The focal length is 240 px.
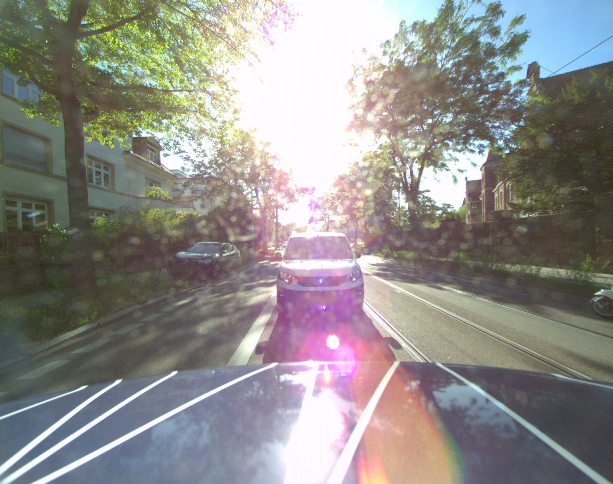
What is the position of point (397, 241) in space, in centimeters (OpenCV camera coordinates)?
(1043, -8, 2654)

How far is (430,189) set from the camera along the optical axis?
4349 cm

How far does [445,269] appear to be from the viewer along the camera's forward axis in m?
11.3

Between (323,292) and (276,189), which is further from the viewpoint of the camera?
(276,189)

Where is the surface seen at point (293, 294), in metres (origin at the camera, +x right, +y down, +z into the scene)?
(-0.22, 0.95, 4.31)

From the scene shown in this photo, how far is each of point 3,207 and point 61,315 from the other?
34.9 ft

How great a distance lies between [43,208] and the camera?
12999 millimetres

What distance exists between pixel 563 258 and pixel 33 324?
15.9 m

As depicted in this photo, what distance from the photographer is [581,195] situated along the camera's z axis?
13606mm

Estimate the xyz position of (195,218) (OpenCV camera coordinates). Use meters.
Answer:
(-10.39, -2.21, 22.92)

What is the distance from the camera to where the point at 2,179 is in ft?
36.3

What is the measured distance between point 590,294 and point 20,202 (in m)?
21.8

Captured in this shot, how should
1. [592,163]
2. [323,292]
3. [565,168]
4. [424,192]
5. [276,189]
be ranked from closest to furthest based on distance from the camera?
[323,292] → [592,163] → [565,168] → [276,189] → [424,192]

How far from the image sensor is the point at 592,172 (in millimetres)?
12698

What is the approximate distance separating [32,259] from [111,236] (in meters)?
3.58

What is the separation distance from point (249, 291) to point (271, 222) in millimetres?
54390

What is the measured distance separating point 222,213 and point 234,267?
16.6 meters

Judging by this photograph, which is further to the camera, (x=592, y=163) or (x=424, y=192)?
(x=424, y=192)

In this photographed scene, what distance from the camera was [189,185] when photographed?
17.0m

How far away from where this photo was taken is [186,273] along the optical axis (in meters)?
9.84

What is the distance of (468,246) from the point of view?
14.6 meters

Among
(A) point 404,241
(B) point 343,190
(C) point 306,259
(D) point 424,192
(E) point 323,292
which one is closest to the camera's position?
(E) point 323,292

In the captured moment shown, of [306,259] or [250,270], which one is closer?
[306,259]
